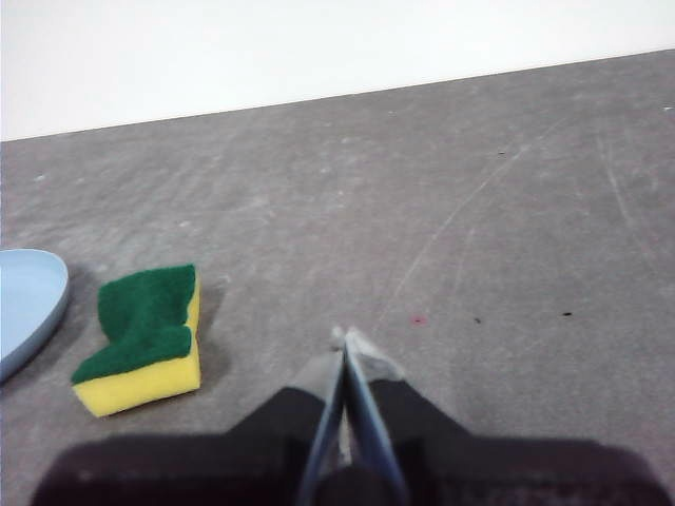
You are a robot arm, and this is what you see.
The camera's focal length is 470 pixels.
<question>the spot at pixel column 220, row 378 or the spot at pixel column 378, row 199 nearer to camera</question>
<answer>the spot at pixel column 220, row 378</answer>
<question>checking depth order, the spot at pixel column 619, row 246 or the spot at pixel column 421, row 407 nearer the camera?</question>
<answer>the spot at pixel column 421, row 407</answer>
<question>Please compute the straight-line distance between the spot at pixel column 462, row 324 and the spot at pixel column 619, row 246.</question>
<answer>13.3 cm</answer>
